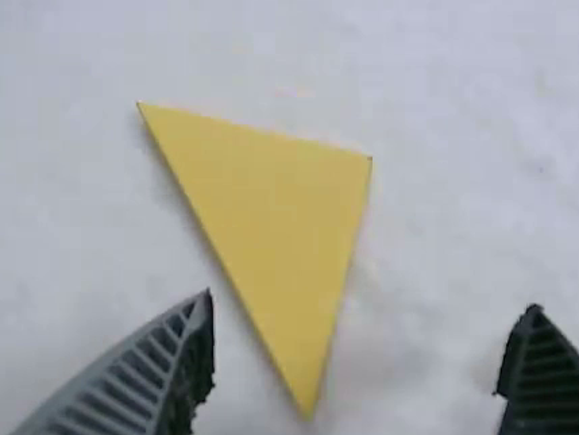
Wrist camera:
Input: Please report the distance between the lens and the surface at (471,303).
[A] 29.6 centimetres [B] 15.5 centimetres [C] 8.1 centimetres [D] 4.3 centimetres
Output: B
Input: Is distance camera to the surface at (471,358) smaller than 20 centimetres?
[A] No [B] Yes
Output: B
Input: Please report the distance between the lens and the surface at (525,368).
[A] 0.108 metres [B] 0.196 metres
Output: A
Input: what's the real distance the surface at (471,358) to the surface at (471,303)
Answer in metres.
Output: 0.013 metres
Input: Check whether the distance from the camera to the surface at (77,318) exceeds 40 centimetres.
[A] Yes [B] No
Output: B
